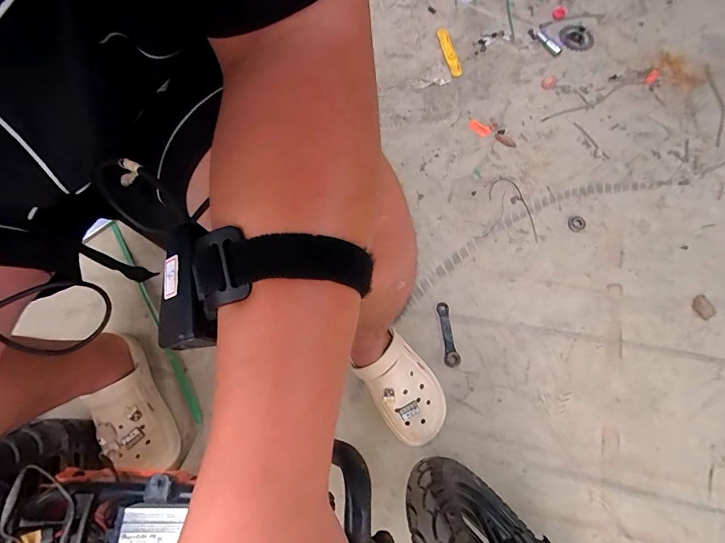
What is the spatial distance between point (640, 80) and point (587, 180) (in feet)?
0.958

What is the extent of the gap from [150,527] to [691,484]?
33.54 inches

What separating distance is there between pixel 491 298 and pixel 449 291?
8.6cm

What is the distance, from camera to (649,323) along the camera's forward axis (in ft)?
2.527

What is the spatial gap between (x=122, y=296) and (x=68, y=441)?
0.274 m

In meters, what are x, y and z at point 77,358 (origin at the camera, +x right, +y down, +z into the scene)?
(-0.417, 0.128, 0.568)

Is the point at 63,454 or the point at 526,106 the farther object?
the point at 526,106

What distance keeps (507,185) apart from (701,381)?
523mm

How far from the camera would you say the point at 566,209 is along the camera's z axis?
83.2 centimetres

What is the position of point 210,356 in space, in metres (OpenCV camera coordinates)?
(-0.293, 0.164, 0.746)

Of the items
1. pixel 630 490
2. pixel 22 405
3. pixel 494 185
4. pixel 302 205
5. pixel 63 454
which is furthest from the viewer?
pixel 494 185

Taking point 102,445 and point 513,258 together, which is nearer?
point 102,445

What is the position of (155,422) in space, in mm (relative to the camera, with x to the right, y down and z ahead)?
(-359, 262, 673)

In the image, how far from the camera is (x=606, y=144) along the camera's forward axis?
85.3 cm

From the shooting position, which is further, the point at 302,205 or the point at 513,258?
the point at 513,258

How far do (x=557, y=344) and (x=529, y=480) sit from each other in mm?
252

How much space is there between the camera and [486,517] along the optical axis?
23.02 inches

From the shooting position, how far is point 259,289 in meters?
0.174

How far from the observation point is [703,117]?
88.1 cm

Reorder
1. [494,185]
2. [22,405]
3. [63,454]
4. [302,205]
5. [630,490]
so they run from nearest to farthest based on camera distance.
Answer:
1. [302,205]
2. [22,405]
3. [63,454]
4. [630,490]
5. [494,185]

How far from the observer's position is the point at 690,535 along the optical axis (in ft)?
2.144

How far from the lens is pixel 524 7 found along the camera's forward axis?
96.3 cm

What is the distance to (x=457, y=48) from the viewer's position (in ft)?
3.099
